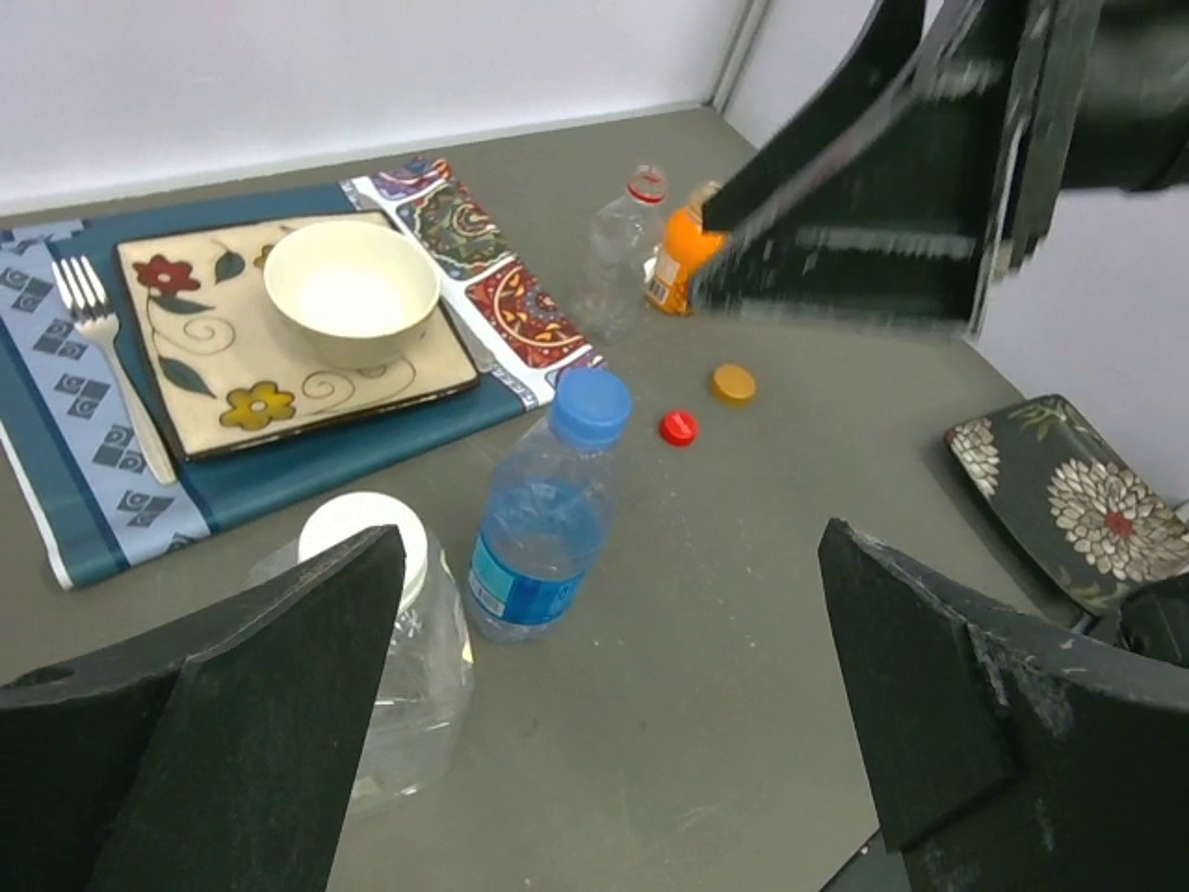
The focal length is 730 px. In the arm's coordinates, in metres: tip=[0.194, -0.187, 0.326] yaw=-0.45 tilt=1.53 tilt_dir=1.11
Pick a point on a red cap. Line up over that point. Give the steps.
Red cap: pixel (679, 426)
Going straight down, the gripper lands at: (462, 829)
Gap right in the picture ≈ 0.133 m
Gap up in the picture ≈ 0.299 m
Picture right, in the arm's axes = (cos(yaw), sin(yaw)) = (cos(-0.45), sin(-0.45)) = (0.900, -0.435)
Picture up, in the arm's axes = (-sin(yaw), cos(yaw)) = (0.435, 0.900)
Move = gap right * picture right + gap up * picture up = 0.133 * (0.900, -0.435) + 0.299 * (0.435, 0.900) = (0.250, 0.211) m
New position = tip + move = (0.194, -0.187) + (0.250, 0.211) = (0.444, 0.024) m
Distance to move = sqrt(0.250^2 + 0.211^2) = 0.327 m
Lined up already (within 0.02 m)? 0.327 >= 0.02, so no
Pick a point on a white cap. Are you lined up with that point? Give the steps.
White cap: pixel (353, 511)
Going straight down, the gripper lands at: (462, 829)
Gap right in the picture ≈ -0.063 m
Gap up in the picture ≈ 0.051 m
Picture right, in the arm's axes = (cos(yaw), sin(yaw)) = (cos(-0.45), sin(-0.45)) = (0.900, -0.435)
Picture up, in the arm's axes = (-sin(yaw), cos(yaw)) = (0.435, 0.900)
Move = gap right * picture right + gap up * picture up = -0.063 * (0.900, -0.435) + 0.051 * (0.435, 0.900) = (-0.035, 0.073) m
New position = tip + move = (0.194, -0.187) + (-0.035, 0.073) = (0.159, -0.114) m
Distance to move = sqrt((-0.035)^2 + 0.073^2) = 0.081 m
Lined up (within 0.02 m)? 0.081 >= 0.02, so no
